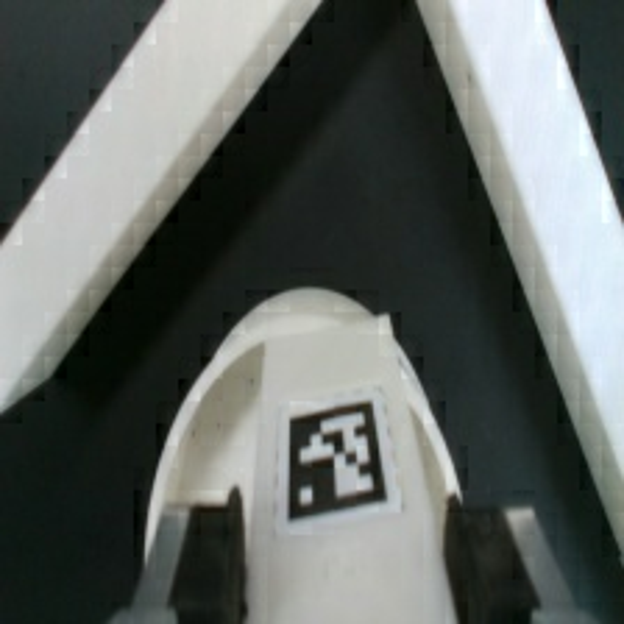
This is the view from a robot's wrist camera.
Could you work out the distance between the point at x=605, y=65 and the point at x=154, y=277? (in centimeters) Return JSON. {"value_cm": 15.6}
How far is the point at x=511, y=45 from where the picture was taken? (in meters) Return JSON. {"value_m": 0.114}
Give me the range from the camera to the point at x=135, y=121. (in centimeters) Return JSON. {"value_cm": 11.9}
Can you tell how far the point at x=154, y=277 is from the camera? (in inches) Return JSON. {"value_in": 6.1}
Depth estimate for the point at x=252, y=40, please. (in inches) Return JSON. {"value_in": 4.6}
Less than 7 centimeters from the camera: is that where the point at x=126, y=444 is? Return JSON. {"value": false}
